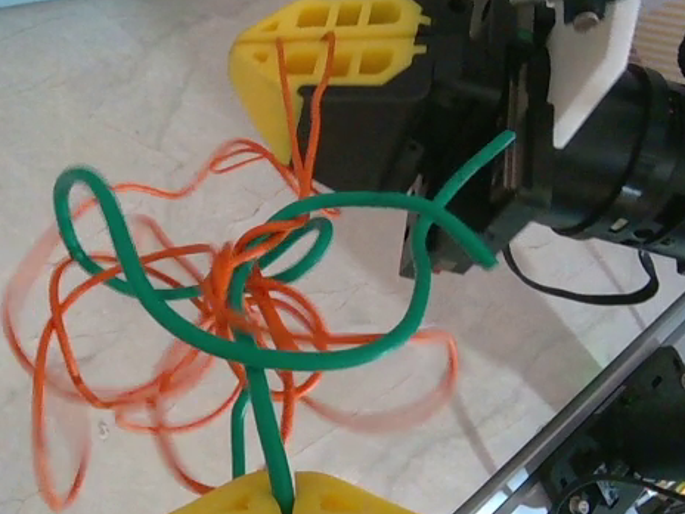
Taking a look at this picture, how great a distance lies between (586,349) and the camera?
1.601ft

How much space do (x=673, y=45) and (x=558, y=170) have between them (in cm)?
57.0

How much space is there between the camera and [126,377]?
0.298 meters

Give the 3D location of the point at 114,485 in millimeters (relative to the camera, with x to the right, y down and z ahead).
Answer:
(-117, 117, 281)

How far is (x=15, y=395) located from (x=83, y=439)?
0.132ft

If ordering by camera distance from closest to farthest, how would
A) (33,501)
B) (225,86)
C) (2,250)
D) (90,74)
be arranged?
(33,501) < (2,250) < (90,74) < (225,86)

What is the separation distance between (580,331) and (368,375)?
212 millimetres

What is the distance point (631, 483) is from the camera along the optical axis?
443 millimetres

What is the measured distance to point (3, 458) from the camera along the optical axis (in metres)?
0.259

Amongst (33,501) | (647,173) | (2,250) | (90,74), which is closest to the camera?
(647,173)

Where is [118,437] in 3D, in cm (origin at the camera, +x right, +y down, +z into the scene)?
(-11.7, 9.4, 28.8)

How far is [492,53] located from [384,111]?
36 mm

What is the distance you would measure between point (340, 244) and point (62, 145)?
0.595 ft

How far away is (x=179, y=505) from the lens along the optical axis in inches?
11.59

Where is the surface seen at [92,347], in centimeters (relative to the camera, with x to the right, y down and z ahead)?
(-13.2, 4.8, 29.3)

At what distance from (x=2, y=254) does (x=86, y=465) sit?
117 millimetres

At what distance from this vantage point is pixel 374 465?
0.361 m

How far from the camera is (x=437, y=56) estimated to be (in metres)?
0.177

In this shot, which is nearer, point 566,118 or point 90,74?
point 566,118

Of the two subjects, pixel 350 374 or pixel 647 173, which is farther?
pixel 350 374

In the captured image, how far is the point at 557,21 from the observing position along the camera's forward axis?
17.2 cm

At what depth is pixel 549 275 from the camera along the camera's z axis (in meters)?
0.489

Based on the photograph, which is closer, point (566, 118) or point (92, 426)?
point (566, 118)
